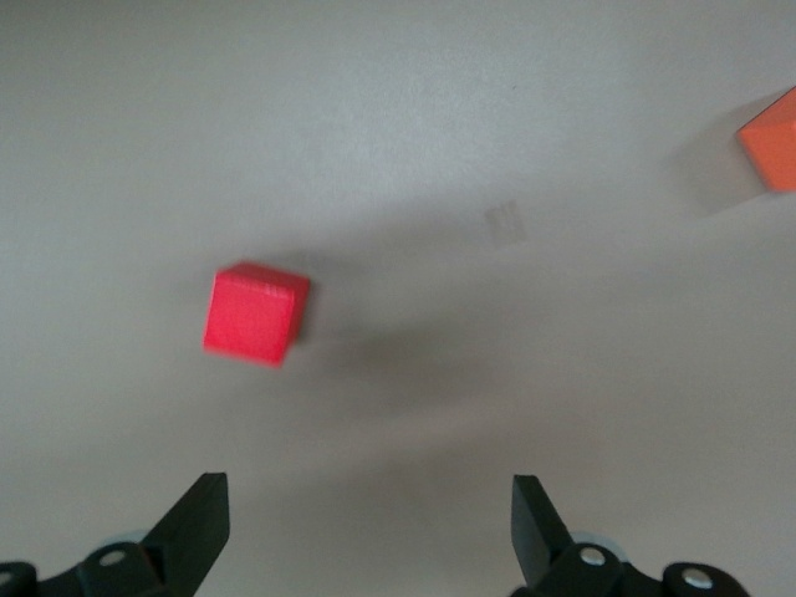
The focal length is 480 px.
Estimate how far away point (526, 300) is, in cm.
34.1
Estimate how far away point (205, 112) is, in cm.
30.5
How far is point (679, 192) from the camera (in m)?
0.324
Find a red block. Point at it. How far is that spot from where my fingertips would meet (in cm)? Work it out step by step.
Where the fingertips would meet: at (371, 486), depth ~ 16.4 cm
Red block: at (258, 301), depth ~ 29.0 cm
Forward = object depth - fingertip depth = 29.0 - 16.4 = 12.6 cm
Right of the fingertips ~ -7.6 cm
Down from the fingertips ~ -6.4 cm
Total distance = sqrt(forward**2 + right**2 + down**2) = sqrt(12.6**2 + (-7.6)**2 + (-6.4)**2) = 16.0 cm
